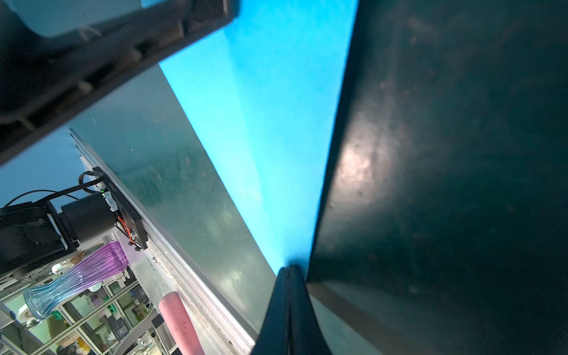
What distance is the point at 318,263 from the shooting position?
8.2 centimetres

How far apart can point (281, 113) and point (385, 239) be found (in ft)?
0.158

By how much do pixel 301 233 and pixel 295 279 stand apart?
0.017 meters

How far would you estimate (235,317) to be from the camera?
0.589ft

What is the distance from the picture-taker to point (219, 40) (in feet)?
0.220

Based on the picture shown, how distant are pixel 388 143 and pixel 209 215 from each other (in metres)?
0.122

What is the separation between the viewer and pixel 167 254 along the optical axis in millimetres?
259

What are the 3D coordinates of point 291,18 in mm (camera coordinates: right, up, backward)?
(1, 35, -50)

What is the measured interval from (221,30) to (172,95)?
0.180 feet

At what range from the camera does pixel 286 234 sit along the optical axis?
8.9 cm

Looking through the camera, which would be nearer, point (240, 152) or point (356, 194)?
point (356, 194)

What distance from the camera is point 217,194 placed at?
0.117 metres

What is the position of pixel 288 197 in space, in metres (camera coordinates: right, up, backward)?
(0.001, -0.012, -0.079)

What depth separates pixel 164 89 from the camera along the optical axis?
0.356 ft

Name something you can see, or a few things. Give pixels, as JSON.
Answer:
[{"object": "glass vase", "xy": [77, 277]}]

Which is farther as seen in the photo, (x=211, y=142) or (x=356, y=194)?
(x=211, y=142)

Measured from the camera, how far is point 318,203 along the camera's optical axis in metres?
0.071

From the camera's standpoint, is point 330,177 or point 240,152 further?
point 240,152
